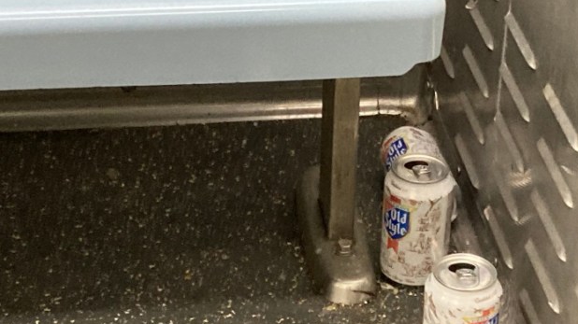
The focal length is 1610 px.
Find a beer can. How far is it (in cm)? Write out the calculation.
Location: (415, 218)
Opposite edges: (406, 284), (425, 155)
Span in the image = sqrt((425 - 406)**2 + (284 - 155)**2) = 130 px
Real span ~ 12.1 cm
Depth = focal length * real span / span in the image = 1610 * 12.1 / 130 = 149.9 cm
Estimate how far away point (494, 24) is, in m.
1.468
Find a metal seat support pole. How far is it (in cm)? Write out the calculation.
Location: (336, 202)
Opposite edges: (334, 80), (338, 302)
Span in the image = sqrt((338 - 334)**2 + (302 - 80)**2) = 222 px
Real span ~ 20.9 cm
Depth = focal length * real span / span in the image = 1610 * 20.9 / 222 = 151.6 cm
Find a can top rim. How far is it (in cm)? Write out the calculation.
Location: (465, 265)
Opposite edges: (433, 270), (497, 274)
Span in the image = sqrt((497 - 433)**2 + (274 - 270)**2) = 64 px
Real span ~ 5.4 cm
Depth = focal length * real span / span in the image = 1610 * 5.4 / 64 = 135.8 cm
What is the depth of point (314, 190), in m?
1.608
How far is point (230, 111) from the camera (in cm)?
177.7
